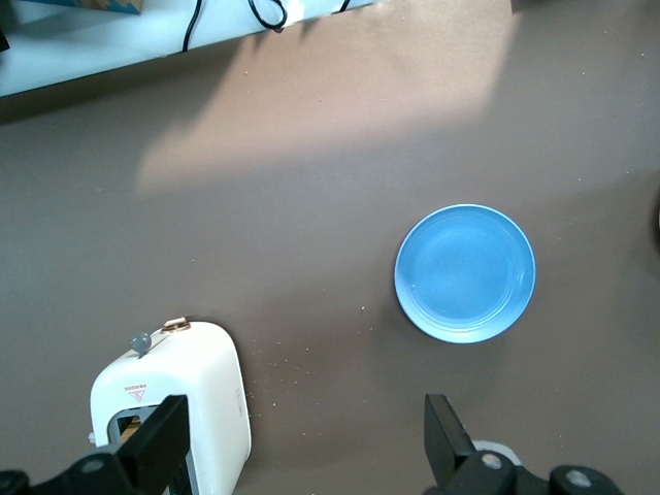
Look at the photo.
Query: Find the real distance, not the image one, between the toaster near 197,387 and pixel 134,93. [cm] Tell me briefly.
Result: Close to 41.8 centimeters.
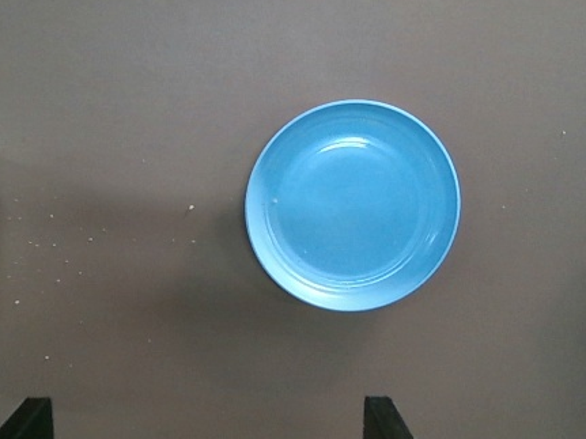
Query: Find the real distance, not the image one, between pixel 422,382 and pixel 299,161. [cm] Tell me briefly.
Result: Close to 26.5 centimeters.
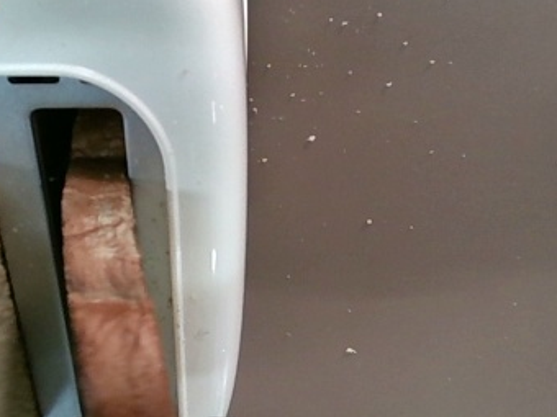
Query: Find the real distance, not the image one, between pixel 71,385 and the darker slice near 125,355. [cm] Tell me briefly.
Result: Close to 9.3 centimeters.
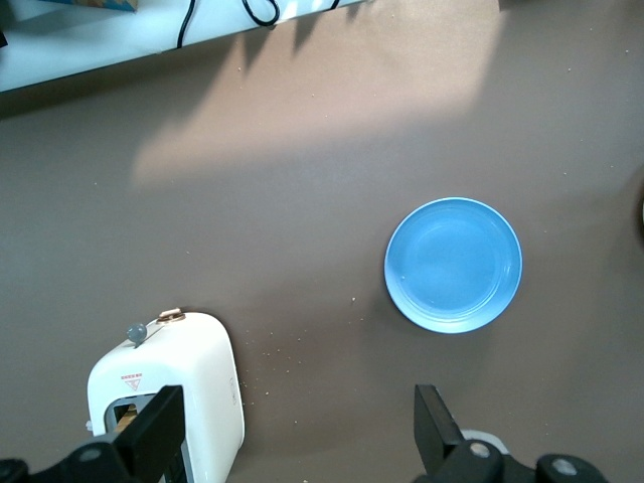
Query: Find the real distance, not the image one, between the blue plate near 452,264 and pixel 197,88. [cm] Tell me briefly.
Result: Close to 45.3 centimeters.
